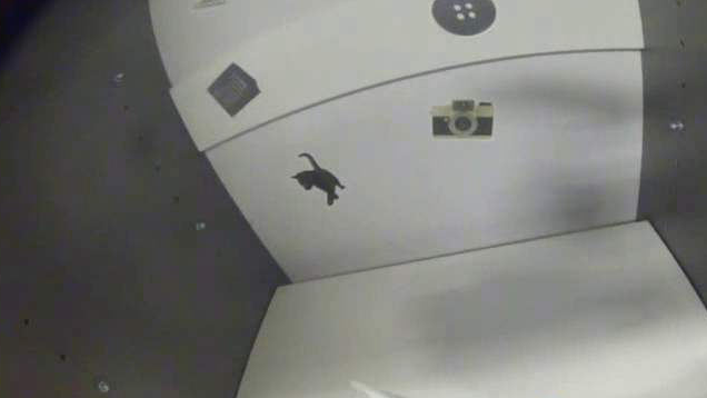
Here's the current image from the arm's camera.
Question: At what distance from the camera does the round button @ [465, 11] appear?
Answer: 22.1 centimetres

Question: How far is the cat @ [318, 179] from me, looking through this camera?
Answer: 31.1 centimetres

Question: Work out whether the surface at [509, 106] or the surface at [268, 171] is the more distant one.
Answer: the surface at [268, 171]

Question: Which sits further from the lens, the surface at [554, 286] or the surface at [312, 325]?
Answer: the surface at [312, 325]

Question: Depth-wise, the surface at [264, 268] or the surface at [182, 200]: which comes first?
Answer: the surface at [182, 200]

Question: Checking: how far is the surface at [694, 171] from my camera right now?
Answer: 15.1 centimetres

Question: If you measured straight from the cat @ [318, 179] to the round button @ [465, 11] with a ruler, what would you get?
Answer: 18.7 centimetres

